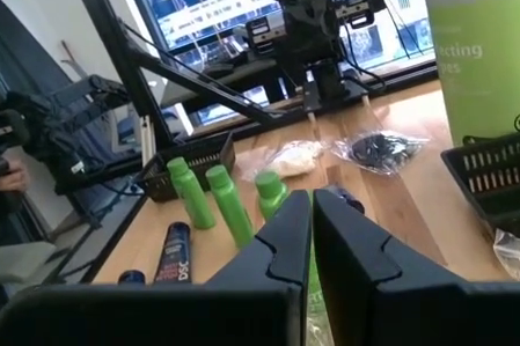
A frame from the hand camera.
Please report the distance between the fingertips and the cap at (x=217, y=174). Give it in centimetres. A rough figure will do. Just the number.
29
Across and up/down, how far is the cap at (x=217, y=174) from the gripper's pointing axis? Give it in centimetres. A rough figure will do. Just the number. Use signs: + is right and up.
[-8, -12]
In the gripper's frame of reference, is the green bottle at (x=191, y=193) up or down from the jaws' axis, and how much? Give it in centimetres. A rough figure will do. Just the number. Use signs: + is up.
-18
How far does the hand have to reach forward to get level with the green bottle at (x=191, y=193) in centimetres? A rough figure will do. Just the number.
32
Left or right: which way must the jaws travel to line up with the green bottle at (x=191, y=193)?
left
